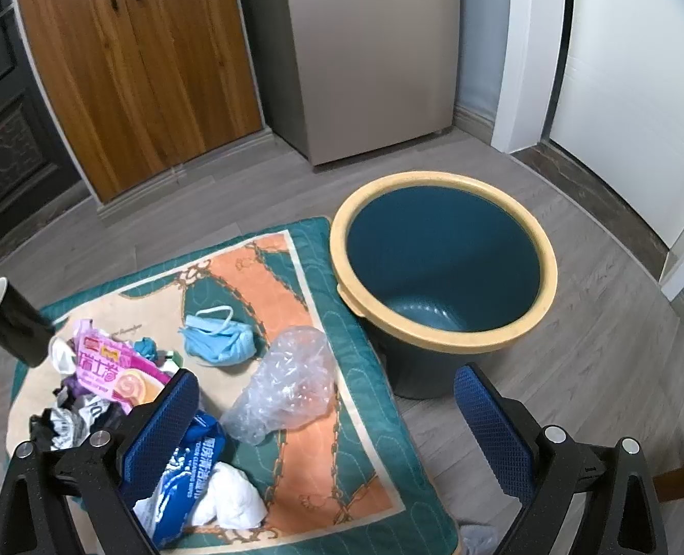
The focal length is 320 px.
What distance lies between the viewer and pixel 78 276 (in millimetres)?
709

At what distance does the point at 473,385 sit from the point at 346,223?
0.914 ft

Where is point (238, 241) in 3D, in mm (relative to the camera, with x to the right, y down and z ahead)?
(-130, -46, 382)

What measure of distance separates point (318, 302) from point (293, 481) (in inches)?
6.87

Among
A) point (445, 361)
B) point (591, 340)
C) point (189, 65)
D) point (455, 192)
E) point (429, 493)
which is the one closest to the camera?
point (429, 493)

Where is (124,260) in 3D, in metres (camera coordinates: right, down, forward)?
(-0.604, -0.051, 0.728)

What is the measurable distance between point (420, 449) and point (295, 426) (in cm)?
29.9

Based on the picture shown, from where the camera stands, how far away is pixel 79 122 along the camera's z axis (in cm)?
57.2

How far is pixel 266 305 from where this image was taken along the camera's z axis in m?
0.323

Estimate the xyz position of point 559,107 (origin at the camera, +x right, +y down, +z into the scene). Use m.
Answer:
(0.894, -0.693, 0.921)

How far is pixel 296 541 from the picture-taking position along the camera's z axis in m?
0.178

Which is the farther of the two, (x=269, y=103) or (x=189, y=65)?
(x=269, y=103)

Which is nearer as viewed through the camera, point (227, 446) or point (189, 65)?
point (227, 446)

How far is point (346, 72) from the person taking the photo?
69.0cm

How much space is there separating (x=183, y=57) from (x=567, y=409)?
3.994ft

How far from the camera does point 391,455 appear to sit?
0.220 meters

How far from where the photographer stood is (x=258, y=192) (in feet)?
2.800

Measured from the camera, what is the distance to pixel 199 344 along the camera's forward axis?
0.266m

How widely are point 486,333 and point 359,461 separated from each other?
5.95 inches

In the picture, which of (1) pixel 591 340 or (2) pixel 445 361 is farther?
(1) pixel 591 340

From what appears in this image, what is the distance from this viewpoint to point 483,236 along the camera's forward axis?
1.375 feet

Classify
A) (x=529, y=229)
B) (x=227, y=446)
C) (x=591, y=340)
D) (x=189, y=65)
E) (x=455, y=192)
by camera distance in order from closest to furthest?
1. (x=227, y=446)
2. (x=529, y=229)
3. (x=455, y=192)
4. (x=591, y=340)
5. (x=189, y=65)

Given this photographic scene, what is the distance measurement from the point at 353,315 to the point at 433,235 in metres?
0.223
